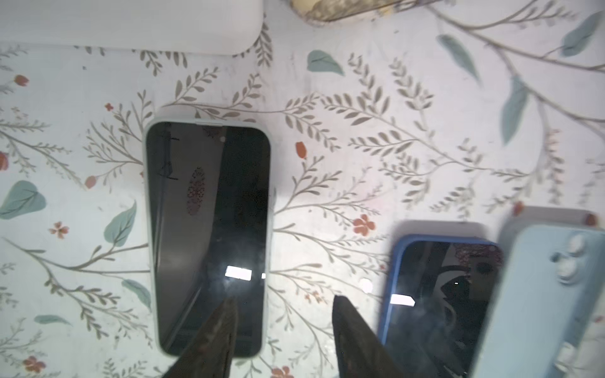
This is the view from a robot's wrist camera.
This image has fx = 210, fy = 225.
Tell me the distance from the viewpoint to the spot at pixel (273, 200). Report lengths in cm. No need to be exact. -> The spot at pixel (273, 200) sits about 14 cm away.
From this vantage point, how far off is the spot at pixel (383, 266) in cm? No need to be exact. -> Approximately 15 cm.
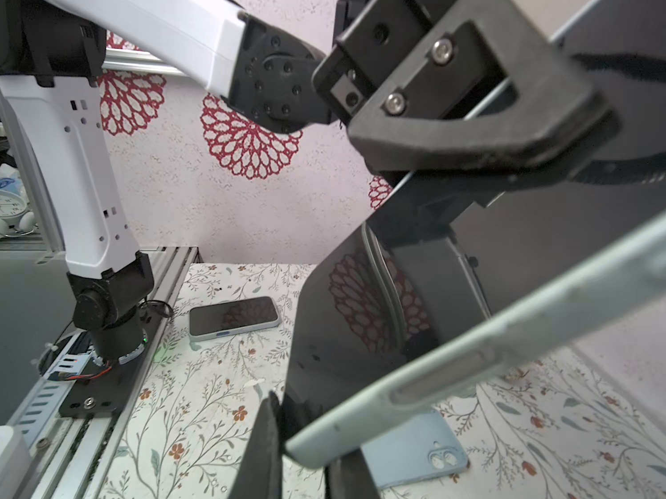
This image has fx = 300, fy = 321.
Tell me the distance from the viewpoint to the spot at pixel (132, 262). Report lengths in cm. No need to be exact. -> The spot at pixel (132, 262) sits about 36 cm away.
From this vantage point, how far off is the spot at pixel (404, 269) in cm? No need to be exact. -> Approximately 8 cm.
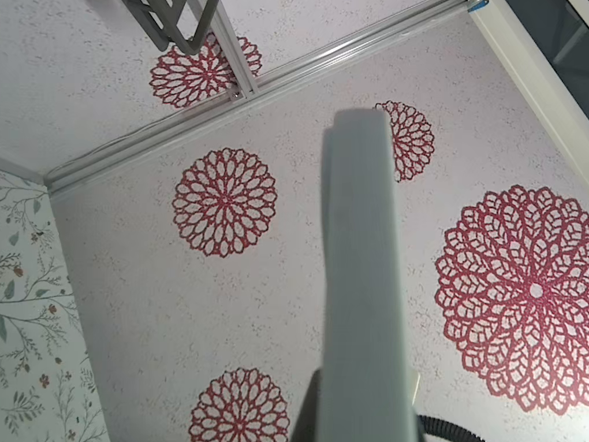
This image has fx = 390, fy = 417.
Tell me the distance from the viewpoint to the spot at pixel (494, 230). Report lengths in cm. No need to be exact. -> The spot at pixel (494, 230) sits about 72 cm away.
From this vantage point, how far off is the spot at pixel (554, 309) in cm? No need to be exact. -> Approximately 68 cm.
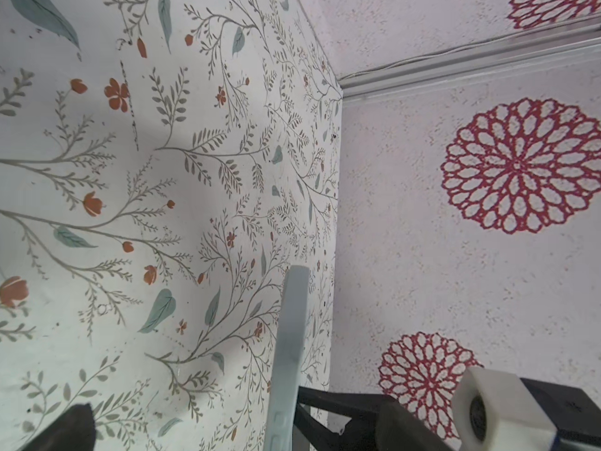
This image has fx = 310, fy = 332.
Tell me the distance from the viewpoint to the spot at pixel (398, 445). Report lengths in cm. No need to be exact. -> The spot at pixel (398, 445) sits about 10 cm away.
From this vantage point, how far off is the spot at pixel (98, 31) in cm? No need to be exact. -> Approximately 15 cm.
